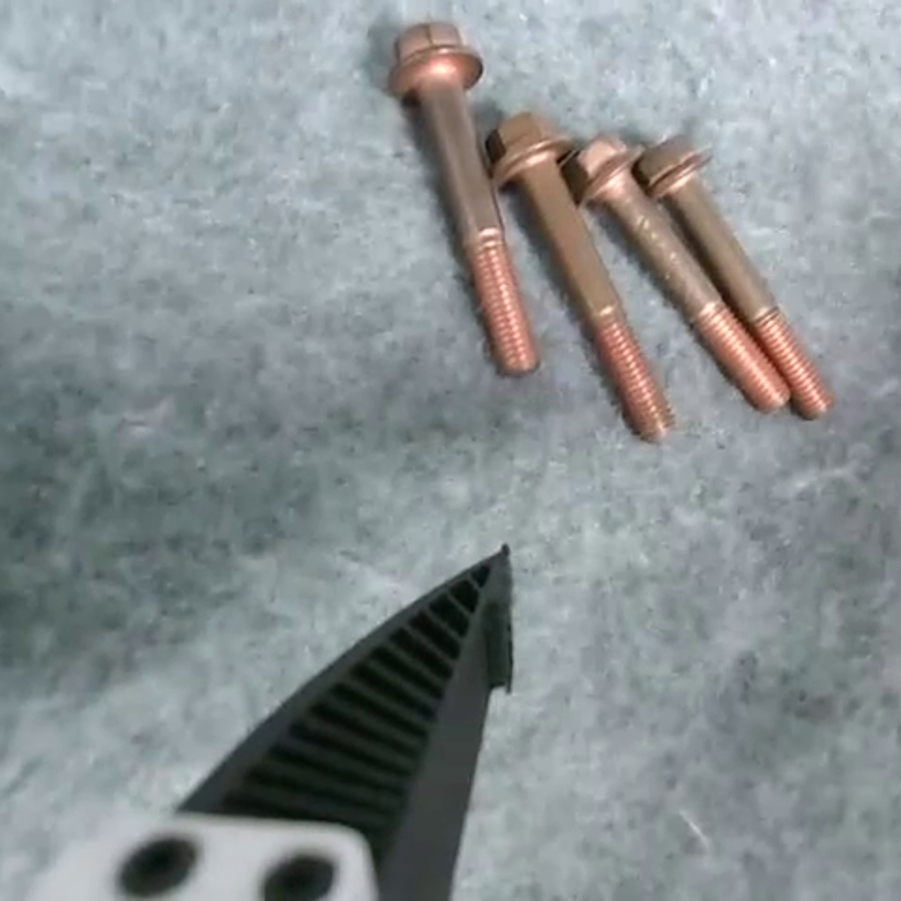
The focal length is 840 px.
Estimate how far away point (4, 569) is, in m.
0.137
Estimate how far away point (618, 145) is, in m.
0.191
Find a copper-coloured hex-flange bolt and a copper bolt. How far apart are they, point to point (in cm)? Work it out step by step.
Copper-coloured hex-flange bolt: pixel (667, 167), depth: about 19.7 cm
Copper bolt: pixel (599, 177), depth: about 18.9 cm
Difference across the image: about 1.7 cm
Depth difference = 19.7 - 18.9 = 0.8 cm
Straight-line distance = sqrt(difference across the image^2 + depth difference^2) = sqrt(1.7^2 + 0.8^2) = 1.9 cm
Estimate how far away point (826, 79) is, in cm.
24.7
